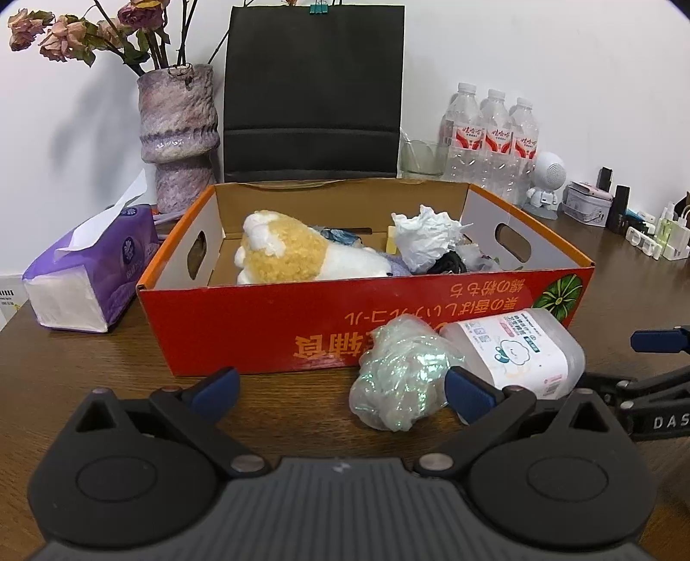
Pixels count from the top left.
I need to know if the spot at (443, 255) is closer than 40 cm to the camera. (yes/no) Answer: yes
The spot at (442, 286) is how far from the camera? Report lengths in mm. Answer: 179 mm
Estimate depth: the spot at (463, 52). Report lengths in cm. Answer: 43.8 cm
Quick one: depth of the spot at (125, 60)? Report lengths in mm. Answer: 295 mm
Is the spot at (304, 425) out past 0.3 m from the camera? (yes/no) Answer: no
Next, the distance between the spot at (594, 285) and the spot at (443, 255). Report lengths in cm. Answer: 25.1 cm
